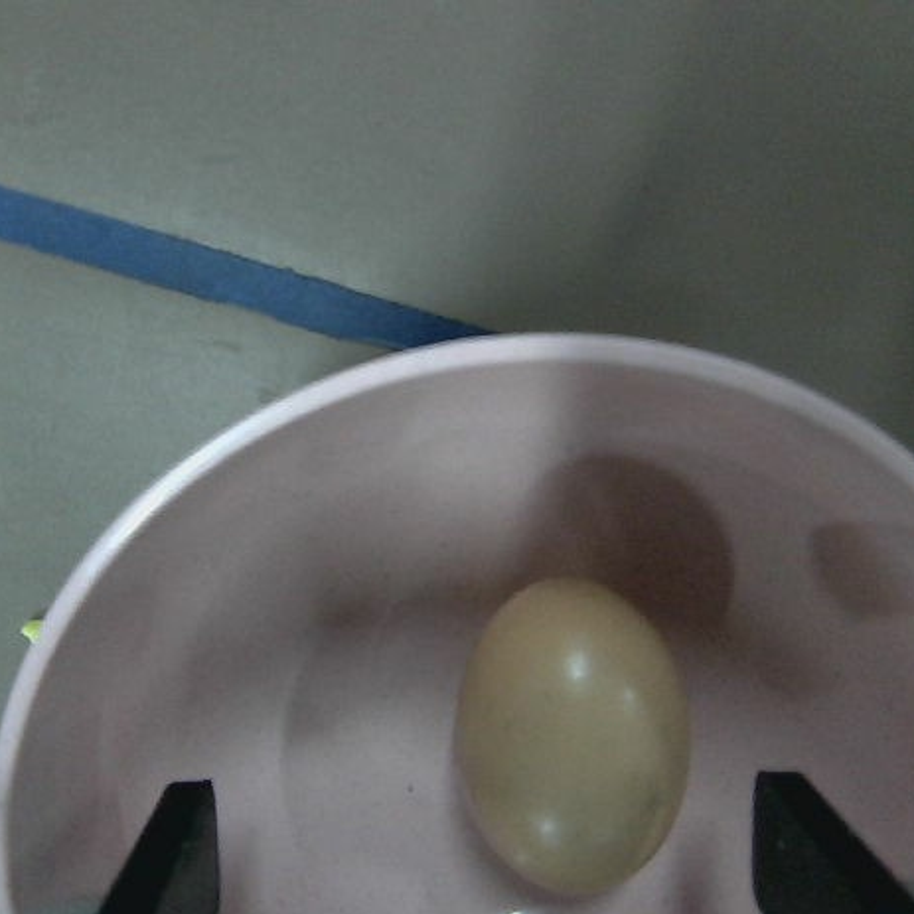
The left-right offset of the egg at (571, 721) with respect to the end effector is 0.6 in right.
